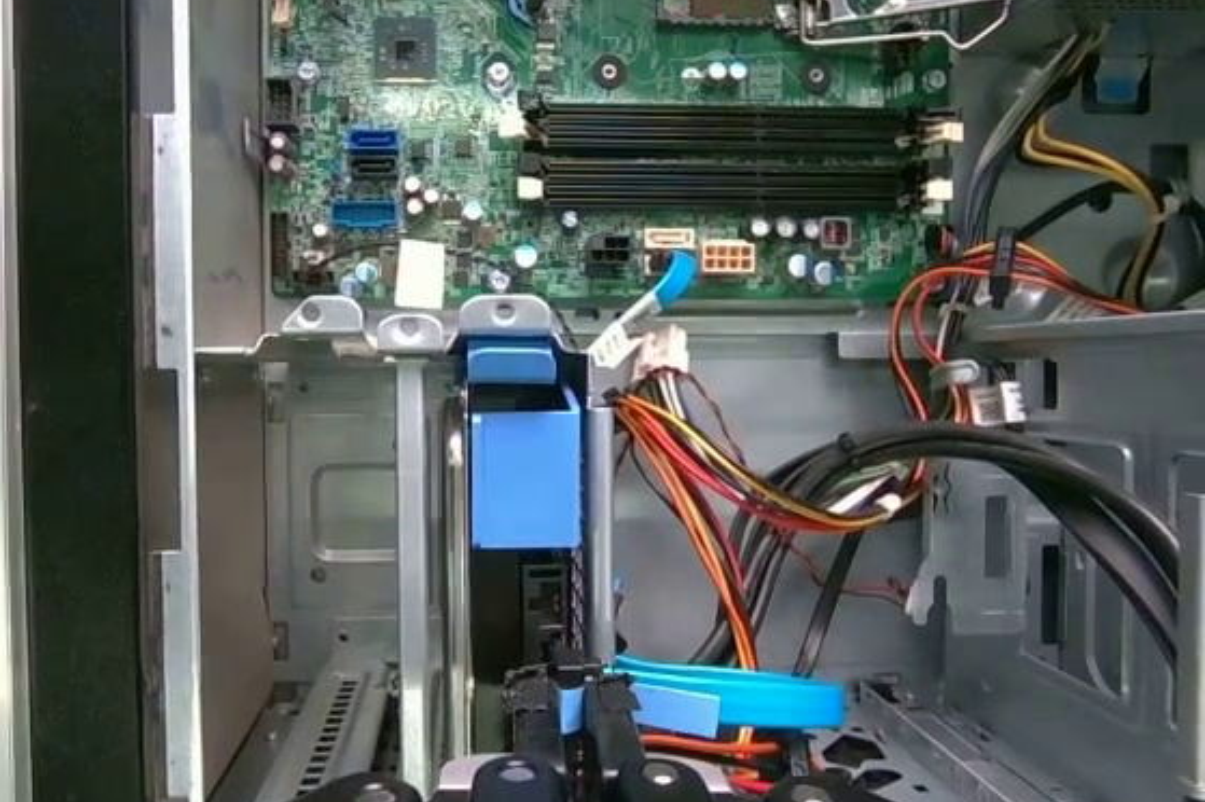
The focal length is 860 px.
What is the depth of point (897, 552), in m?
0.330
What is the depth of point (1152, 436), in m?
0.220
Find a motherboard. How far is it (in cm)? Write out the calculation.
Pixel: (542, 67)
Edge pixels: (266, 84), (947, 84)
Apparent span = 947 - 266 = 681 px
Actual span: about 24.6 cm
Depth = focal length * actual span / apparent span = 860 * 24.6 / 681 = 31.1 cm
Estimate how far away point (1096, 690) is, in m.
0.243
